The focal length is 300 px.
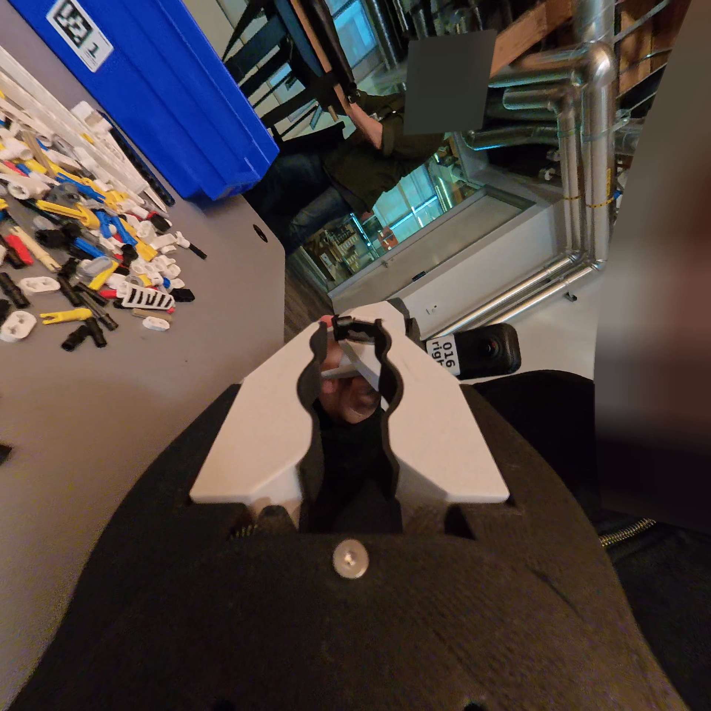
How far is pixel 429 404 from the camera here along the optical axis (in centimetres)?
8.7

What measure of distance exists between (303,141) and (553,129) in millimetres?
2365

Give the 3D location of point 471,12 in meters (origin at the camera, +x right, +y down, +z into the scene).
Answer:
(1.122, -3.317, 2.884)

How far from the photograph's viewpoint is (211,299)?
0.897 ft

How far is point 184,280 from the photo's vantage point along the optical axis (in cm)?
25.3

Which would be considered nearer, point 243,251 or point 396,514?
point 396,514

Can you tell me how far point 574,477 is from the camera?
263 millimetres

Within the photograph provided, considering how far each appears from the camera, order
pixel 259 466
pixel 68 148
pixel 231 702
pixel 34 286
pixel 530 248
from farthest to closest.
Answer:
pixel 530 248, pixel 68 148, pixel 34 286, pixel 259 466, pixel 231 702

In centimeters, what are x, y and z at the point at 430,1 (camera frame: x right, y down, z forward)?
(92.0, -434.2, 366.1)

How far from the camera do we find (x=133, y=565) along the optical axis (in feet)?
0.172

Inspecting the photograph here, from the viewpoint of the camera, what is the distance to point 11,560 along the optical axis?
3.73 inches

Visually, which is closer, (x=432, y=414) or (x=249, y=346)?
(x=432, y=414)

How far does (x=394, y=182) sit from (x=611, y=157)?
5.238ft

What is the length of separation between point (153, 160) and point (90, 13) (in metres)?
0.102

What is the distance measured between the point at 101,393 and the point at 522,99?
11.148 ft

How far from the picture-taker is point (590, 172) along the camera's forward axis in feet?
7.269

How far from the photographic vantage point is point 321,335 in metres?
0.126
